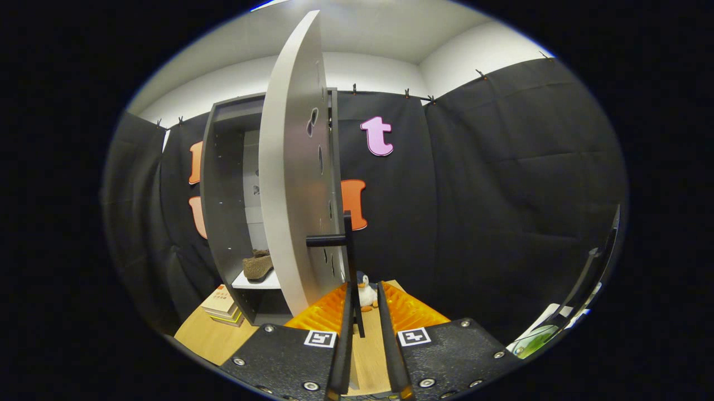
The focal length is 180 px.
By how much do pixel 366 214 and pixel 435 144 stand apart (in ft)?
2.344

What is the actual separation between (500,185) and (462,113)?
53.5 centimetres

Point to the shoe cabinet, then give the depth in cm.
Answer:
(223, 184), 45.0 cm

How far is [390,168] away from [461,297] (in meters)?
1.063

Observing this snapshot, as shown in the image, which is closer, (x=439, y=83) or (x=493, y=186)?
(x=493, y=186)

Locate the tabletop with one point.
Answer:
(209, 337)

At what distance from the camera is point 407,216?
111.3 cm

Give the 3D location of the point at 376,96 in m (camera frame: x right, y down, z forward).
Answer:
(0.102, -0.867, 1.023)

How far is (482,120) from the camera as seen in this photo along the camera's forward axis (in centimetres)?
70.1

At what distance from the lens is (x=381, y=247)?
42.39 inches

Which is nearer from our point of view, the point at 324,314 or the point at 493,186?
the point at 324,314

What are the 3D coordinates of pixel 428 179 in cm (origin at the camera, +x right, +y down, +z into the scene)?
(43.7, -21.3, 113.6)

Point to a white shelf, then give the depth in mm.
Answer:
[269, 283], 432 mm

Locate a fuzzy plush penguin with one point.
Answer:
(365, 292)

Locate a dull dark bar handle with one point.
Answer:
[340, 240]

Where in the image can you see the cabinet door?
(293, 184)

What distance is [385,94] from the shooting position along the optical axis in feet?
3.413

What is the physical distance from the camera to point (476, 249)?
0.858m

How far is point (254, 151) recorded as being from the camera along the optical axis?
0.649m

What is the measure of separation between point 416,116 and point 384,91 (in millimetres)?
340

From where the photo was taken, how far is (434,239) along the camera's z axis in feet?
3.832

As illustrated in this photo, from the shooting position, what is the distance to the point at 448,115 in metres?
0.930
